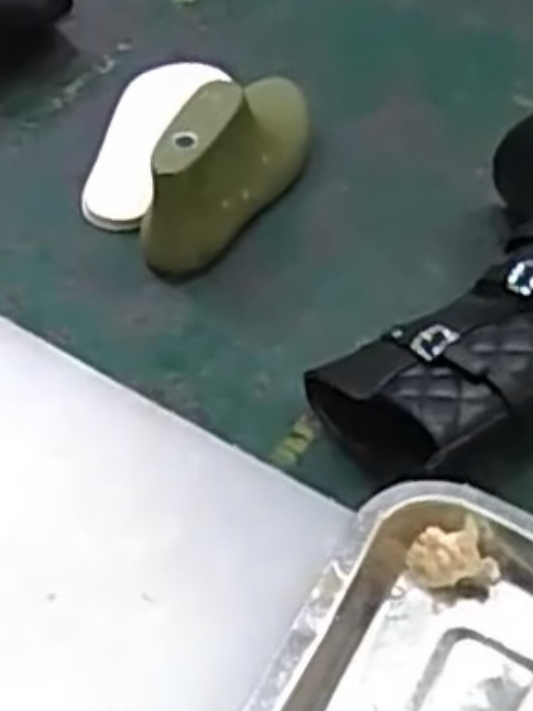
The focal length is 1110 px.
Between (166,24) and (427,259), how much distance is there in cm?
30.0

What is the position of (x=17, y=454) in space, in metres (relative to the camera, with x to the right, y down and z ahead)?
(-0.110, 0.043, 0.491)

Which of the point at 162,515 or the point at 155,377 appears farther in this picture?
the point at 155,377

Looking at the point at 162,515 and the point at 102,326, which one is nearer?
the point at 162,515

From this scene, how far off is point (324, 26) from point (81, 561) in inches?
20.74

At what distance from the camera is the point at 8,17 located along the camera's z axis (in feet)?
2.412

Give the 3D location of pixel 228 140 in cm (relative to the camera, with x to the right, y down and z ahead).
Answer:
(-2.2, -12.2, 62.5)

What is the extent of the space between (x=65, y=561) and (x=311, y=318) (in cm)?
23.3

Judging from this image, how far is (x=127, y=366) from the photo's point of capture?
0.593 meters

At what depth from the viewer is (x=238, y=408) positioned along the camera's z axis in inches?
22.66

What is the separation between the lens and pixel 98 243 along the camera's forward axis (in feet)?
2.142

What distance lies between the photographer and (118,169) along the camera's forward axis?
0.714m

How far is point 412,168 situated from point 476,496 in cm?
30.8

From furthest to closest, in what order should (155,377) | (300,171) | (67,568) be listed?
1. (300,171)
2. (155,377)
3. (67,568)

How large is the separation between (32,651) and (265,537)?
0.345ft

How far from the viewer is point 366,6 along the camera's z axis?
0.845 meters

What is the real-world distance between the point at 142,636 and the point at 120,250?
273 millimetres

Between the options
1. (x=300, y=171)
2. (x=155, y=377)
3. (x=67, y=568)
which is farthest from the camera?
(x=300, y=171)

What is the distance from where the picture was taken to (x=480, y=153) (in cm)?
74.6

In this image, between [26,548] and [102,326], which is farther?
[102,326]

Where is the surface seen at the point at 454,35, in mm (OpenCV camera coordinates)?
(141, -240, 830)

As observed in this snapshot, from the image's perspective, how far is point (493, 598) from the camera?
18.39 inches

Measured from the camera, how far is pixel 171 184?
1.958 ft
